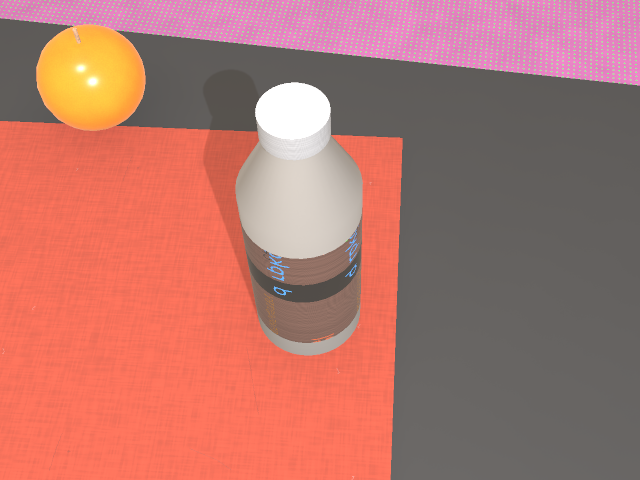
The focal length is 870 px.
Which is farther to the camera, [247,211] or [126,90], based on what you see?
[126,90]

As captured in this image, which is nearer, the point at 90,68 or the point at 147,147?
the point at 90,68

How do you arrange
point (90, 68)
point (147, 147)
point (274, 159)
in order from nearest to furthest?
1. point (274, 159)
2. point (90, 68)
3. point (147, 147)

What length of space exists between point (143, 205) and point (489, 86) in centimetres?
23.7

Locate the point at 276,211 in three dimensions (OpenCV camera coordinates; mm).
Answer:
(-18, -12, 368)

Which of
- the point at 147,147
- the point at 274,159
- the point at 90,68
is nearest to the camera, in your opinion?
the point at 274,159

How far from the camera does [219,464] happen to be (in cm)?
43.6

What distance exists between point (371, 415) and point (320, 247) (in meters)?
0.112

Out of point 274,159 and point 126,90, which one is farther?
point 126,90

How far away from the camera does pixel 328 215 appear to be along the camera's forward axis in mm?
370

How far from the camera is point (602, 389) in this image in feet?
1.489

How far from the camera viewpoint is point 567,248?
19.77 inches

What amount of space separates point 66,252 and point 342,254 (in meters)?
0.194

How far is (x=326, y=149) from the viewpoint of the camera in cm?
36.0

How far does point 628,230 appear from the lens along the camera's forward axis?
0.508 metres

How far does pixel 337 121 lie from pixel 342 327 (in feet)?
0.529

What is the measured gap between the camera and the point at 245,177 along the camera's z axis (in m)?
0.377

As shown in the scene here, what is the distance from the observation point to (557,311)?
480 mm

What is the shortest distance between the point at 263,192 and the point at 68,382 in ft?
0.572

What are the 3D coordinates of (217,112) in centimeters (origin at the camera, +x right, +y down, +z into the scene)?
(-6.7, -8.3, 56.7)

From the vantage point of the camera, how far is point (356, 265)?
0.421m

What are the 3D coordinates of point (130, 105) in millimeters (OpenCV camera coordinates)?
(-116, -83, 535)

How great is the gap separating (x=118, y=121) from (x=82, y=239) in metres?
0.079
